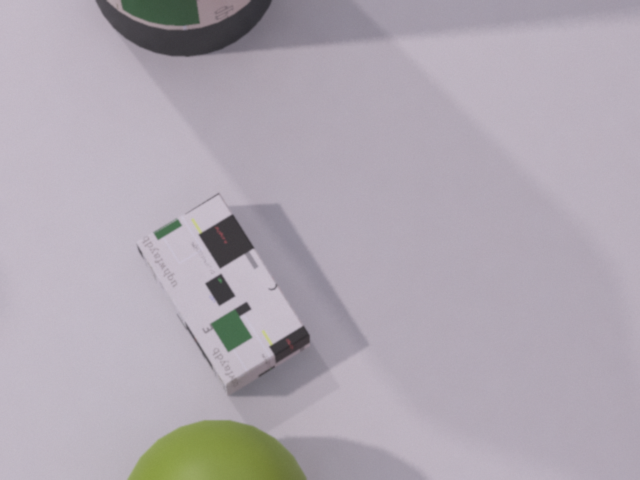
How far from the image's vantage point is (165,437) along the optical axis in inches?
44.65

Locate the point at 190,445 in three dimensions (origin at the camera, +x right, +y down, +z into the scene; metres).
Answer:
(-0.054, 0.085, 1.119)

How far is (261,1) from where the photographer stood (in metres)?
1.211

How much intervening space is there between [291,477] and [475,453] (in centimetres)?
10.2

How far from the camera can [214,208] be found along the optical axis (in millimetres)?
1186

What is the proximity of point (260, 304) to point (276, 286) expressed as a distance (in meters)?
0.011

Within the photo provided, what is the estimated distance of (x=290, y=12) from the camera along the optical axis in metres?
1.234

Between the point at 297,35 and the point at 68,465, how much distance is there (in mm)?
222

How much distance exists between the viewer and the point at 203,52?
122.6 cm

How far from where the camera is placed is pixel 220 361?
1.170 m

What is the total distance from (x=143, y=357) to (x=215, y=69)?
13.7cm

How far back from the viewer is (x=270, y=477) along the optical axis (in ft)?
3.656

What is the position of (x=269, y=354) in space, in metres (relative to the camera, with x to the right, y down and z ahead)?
(-0.022, 0.050, 1.170)

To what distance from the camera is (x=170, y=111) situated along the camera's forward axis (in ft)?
4.012

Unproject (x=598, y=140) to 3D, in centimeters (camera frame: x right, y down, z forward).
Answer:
(12.6, -4.5, 121.9)

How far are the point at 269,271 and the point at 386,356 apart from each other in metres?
0.066

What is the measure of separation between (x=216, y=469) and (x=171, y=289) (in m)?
0.102

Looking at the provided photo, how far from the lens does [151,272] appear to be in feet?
3.934
